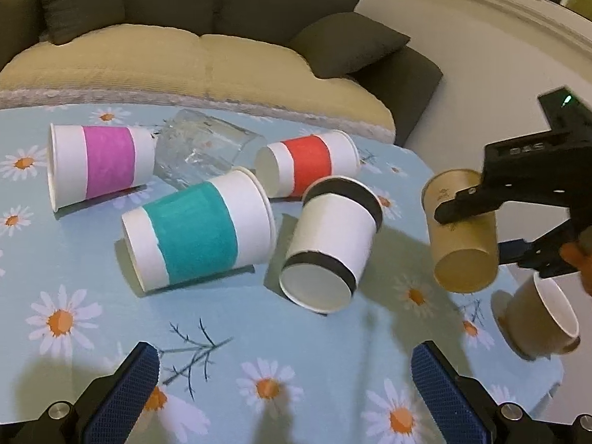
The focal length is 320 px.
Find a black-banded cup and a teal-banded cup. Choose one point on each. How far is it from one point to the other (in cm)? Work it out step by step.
Black-banded cup: pixel (330, 247), depth ≈ 21.1 cm
Teal-banded cup: pixel (196, 234), depth ≈ 18.4 cm
Difference in the image plane ≈ 8.3 cm
Depth difference = 21.1 - 18.4 = 2.7 cm
Total distance = sqrt(difference in the image plane^2 + depth difference^2) = sqrt(8.3^2 + 2.7^2) = 8.7 cm
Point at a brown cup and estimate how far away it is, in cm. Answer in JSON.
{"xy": [536, 319], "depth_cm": 26.2}
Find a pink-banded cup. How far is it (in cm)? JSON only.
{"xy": [101, 165], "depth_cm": 20.6}
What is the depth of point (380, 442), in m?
0.183
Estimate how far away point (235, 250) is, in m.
0.201
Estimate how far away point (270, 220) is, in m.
0.205
